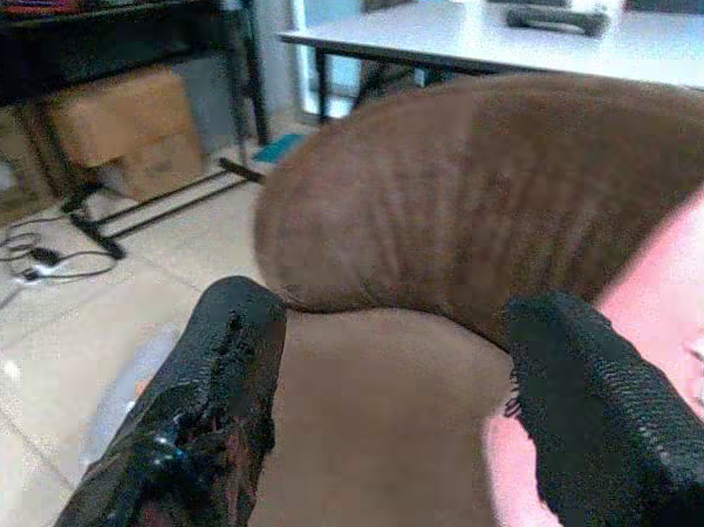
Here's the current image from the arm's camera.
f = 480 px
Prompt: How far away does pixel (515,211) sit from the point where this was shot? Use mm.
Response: 624 millimetres

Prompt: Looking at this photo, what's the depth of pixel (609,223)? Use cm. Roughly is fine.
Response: 55 centimetres

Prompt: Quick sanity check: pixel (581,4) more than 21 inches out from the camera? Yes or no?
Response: yes

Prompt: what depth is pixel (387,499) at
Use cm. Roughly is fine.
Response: 49 centimetres

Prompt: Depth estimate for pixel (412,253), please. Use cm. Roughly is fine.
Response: 71 centimetres

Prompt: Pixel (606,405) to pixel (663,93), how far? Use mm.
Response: 638 millimetres

